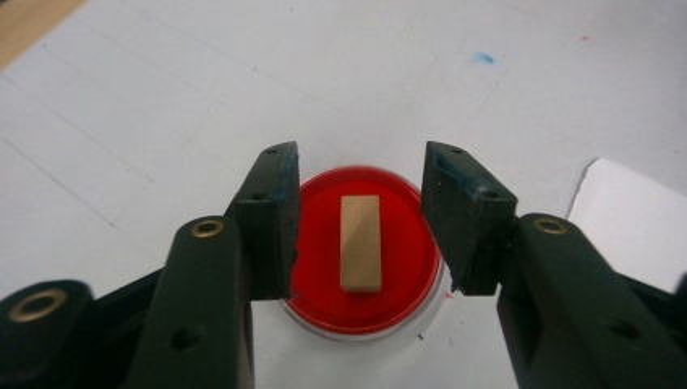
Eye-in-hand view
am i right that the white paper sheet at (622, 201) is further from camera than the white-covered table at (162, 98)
nope
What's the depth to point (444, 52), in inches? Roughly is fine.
8 in
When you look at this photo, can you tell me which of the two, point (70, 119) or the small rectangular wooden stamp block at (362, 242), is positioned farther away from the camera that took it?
point (70, 119)
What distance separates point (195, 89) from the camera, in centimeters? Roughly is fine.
21 cm
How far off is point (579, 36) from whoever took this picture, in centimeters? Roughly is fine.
21 cm
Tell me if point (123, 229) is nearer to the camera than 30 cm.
yep
